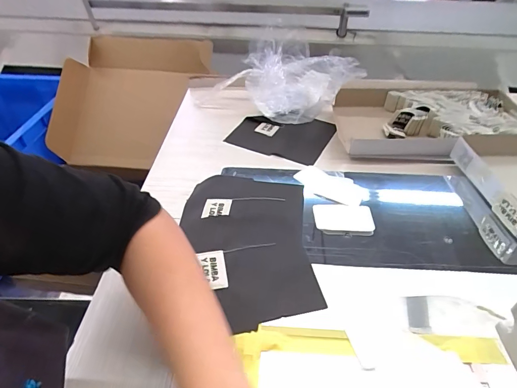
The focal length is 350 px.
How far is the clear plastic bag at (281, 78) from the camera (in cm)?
66.4
